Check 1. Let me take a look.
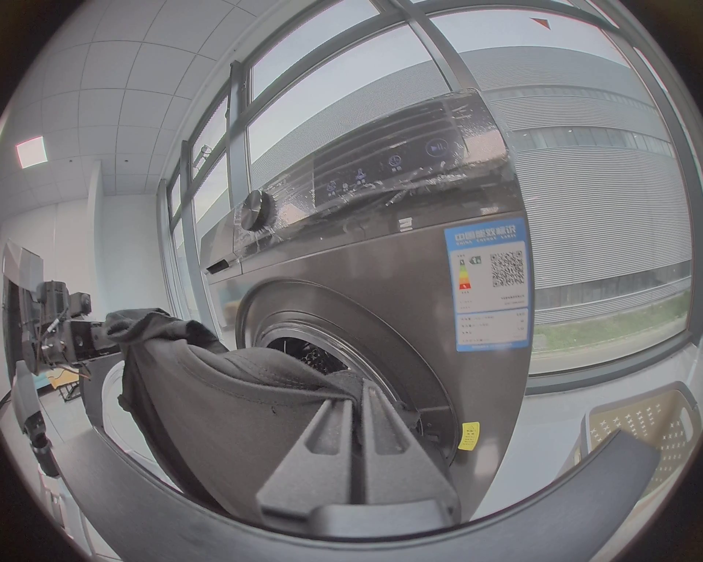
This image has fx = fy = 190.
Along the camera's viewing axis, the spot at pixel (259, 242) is two hundred forty-seven millimetres out.
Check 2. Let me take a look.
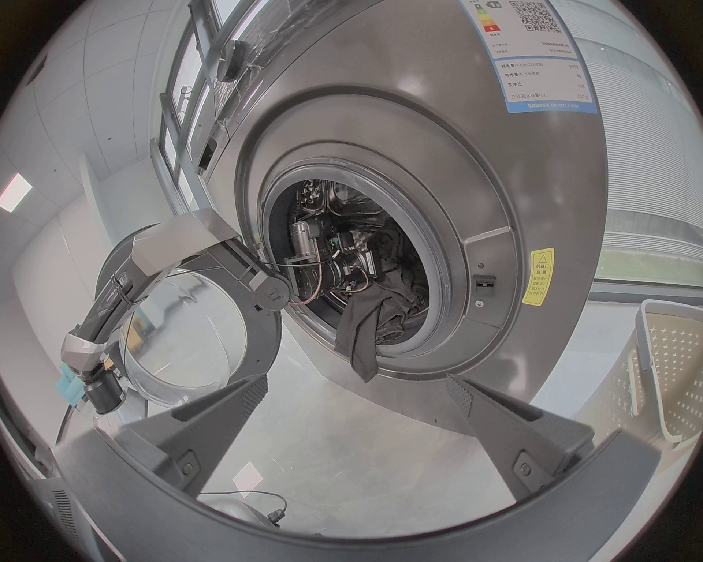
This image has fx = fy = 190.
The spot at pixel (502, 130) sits seventy-eight millimetres from the camera.
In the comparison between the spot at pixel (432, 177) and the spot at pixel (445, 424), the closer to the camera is the spot at pixel (432, 177).
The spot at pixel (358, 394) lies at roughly five hundred forty-four millimetres from the camera.
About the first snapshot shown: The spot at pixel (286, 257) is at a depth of two hundred thirty-one millimetres.
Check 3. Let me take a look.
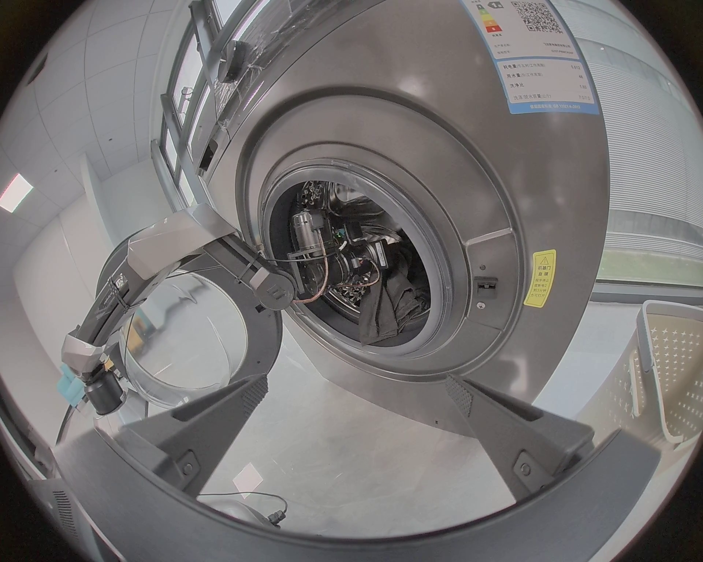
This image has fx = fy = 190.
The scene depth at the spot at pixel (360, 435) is four hundred forty-five millimetres.
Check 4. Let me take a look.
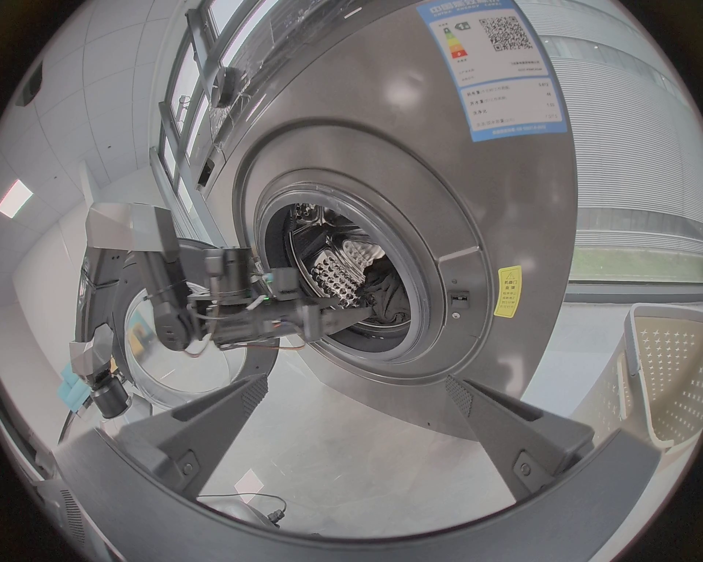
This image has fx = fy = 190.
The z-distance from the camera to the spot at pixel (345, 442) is four hundred fifty-three millimetres.
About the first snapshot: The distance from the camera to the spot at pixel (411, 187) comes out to one hundred forty millimetres.
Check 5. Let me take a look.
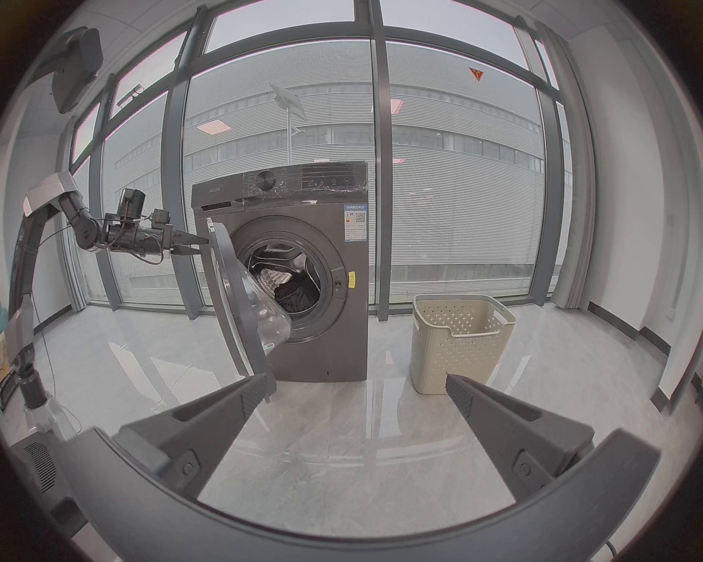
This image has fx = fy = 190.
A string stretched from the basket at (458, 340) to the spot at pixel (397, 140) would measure one thousand one hundred thirteen millimetres.
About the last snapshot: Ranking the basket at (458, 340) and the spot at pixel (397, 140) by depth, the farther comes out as the spot at pixel (397, 140).
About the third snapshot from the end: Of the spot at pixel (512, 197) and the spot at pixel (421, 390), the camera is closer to the spot at pixel (512, 197).
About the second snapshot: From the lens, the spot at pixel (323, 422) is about five hundred eight millimetres away.
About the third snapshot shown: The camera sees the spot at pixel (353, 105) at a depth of one hundred nineteen millimetres.
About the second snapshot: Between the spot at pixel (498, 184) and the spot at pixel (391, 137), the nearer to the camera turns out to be the spot at pixel (498, 184).
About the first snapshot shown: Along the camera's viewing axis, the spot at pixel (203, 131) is one thousand four hundred ninety-six millimetres out.
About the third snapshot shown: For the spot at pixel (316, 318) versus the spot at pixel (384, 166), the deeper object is the spot at pixel (316, 318).
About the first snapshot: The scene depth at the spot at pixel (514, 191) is one hundred ten millimetres.
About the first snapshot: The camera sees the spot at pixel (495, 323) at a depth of one hundred thirty-four millimetres.
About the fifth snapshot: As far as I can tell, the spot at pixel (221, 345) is nine hundred sixty-three millimetres from the camera.
